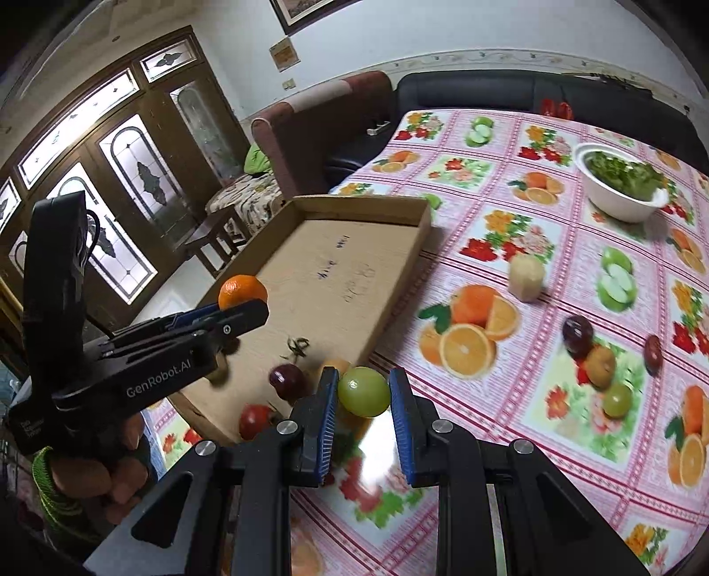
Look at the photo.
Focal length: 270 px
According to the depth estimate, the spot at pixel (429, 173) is 37.4 cm from the camera.
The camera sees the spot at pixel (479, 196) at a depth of 30.8 cm.
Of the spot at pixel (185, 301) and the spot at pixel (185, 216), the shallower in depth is the spot at pixel (185, 301).
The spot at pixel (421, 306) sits 23.5 cm from the camera.
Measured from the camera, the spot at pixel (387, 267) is 27.1 cm away.
